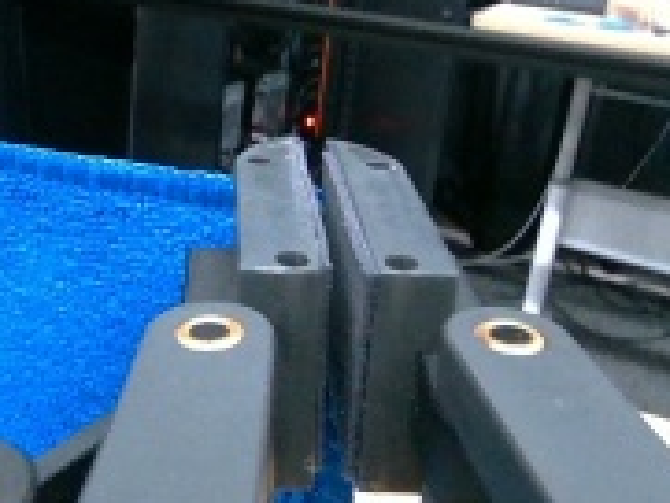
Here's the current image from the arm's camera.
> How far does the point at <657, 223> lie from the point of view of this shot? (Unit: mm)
I'd estimate 1643 mm.
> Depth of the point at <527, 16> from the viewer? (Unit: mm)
Estimated at 1296 mm.
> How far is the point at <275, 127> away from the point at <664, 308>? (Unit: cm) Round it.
Approximately 105 cm.
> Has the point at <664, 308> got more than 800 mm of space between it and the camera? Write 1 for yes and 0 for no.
1
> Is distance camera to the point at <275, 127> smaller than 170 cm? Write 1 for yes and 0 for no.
0
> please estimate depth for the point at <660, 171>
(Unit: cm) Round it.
About 195 cm.
